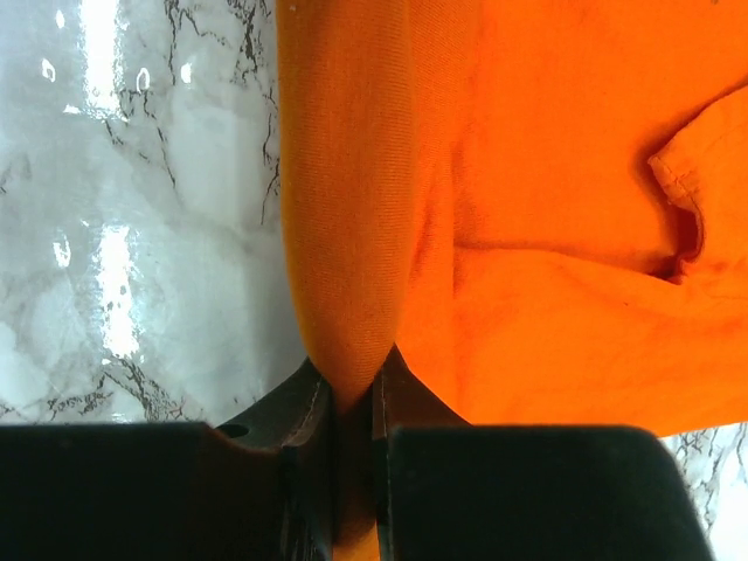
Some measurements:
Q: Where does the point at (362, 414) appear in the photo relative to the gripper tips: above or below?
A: In the photo, the point at (362, 414) is below the gripper tips.
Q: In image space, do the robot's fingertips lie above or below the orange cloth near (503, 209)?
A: In the picture, the robot's fingertips are below the orange cloth near (503, 209).
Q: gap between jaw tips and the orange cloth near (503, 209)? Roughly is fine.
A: The fingertips are 7 cm from the orange cloth near (503, 209).
